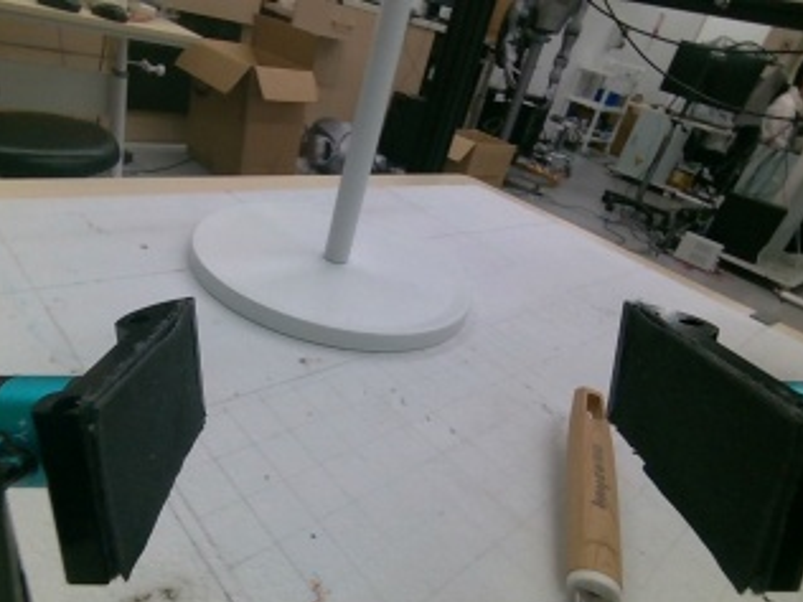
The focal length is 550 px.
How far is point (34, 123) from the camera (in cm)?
119.5
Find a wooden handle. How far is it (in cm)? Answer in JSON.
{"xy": [590, 488], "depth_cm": 24.1}
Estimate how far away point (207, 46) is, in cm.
225.2
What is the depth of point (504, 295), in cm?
45.6
